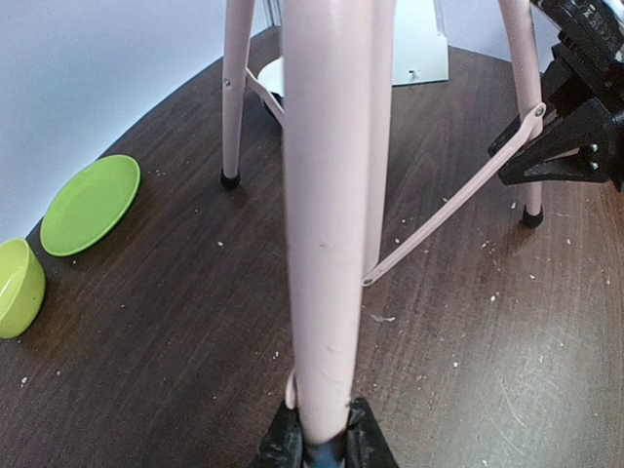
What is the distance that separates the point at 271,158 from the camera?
1.113 ft

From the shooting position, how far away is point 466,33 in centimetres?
46.9

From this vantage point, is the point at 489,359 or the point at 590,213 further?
the point at 590,213

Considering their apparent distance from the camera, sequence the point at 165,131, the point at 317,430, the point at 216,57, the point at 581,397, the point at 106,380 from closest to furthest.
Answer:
the point at 317,430, the point at 581,397, the point at 106,380, the point at 165,131, the point at 216,57

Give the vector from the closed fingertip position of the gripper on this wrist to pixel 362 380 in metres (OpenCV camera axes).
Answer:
(0.027, 0.038, 0.112)

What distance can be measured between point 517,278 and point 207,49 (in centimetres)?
61.3

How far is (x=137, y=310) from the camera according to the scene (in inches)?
9.82

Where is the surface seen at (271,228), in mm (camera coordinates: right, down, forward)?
(-43, -14, 285)

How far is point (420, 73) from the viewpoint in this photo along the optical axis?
39.4 centimetres

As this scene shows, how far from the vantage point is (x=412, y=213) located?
0.916ft

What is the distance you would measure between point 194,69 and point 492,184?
0.525 meters

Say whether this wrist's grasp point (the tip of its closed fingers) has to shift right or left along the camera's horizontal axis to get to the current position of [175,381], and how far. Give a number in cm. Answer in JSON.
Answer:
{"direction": "left", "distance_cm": 10.9}

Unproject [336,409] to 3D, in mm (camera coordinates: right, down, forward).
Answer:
(4, 36, 67)

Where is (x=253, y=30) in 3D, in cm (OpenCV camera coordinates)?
(-14.6, -46.3, 60.0)

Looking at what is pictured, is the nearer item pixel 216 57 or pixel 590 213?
pixel 590 213

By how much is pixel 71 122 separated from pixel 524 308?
573mm

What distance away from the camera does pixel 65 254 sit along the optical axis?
272 mm

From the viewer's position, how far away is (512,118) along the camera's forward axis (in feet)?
1.155

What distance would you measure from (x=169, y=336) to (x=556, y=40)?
0.697 metres

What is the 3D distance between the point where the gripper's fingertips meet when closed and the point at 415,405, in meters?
0.127

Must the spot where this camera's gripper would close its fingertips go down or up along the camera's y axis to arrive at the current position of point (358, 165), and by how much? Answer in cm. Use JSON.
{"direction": "up", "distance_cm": 6.4}

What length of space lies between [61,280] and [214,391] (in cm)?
22.4

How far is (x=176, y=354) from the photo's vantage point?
0.225m

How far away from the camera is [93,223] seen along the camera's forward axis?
31.0cm

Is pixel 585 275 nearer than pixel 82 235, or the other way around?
pixel 585 275

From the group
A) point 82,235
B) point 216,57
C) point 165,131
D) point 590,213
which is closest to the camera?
point 590,213
